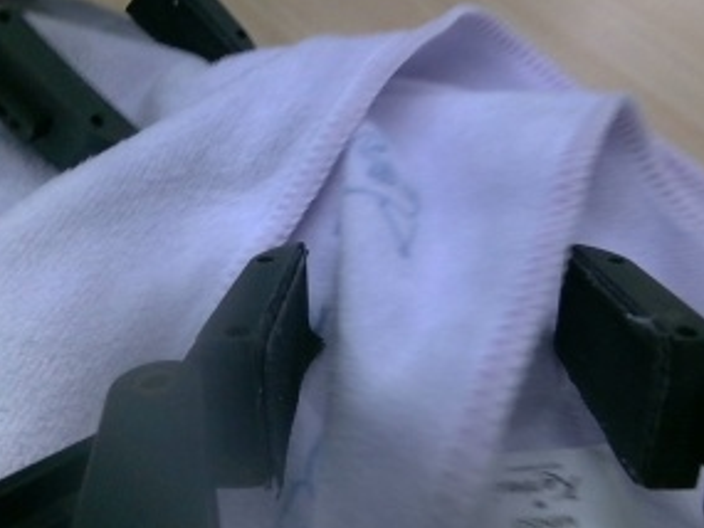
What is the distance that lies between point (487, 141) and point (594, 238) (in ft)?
0.12

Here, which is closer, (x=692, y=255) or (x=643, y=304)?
(x=643, y=304)

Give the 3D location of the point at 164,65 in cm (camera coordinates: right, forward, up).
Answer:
(-6.1, 17.7, 6.5)

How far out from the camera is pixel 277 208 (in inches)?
4.13

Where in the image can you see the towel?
[458, 203]

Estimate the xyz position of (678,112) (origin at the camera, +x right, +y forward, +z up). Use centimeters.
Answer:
(9.9, 15.5, 4.6)

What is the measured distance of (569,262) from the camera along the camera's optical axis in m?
0.09

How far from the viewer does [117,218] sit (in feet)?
0.36

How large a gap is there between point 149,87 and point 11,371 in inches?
4.23

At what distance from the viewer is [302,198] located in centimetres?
10.7

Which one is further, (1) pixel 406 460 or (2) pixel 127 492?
(1) pixel 406 460

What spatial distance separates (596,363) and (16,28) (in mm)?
159

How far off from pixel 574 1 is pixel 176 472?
0.20 metres

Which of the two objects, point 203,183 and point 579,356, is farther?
point 203,183

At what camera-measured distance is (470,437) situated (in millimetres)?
76

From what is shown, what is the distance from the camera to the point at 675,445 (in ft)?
0.23

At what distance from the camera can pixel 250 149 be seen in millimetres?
116

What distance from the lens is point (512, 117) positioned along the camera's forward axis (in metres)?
0.11
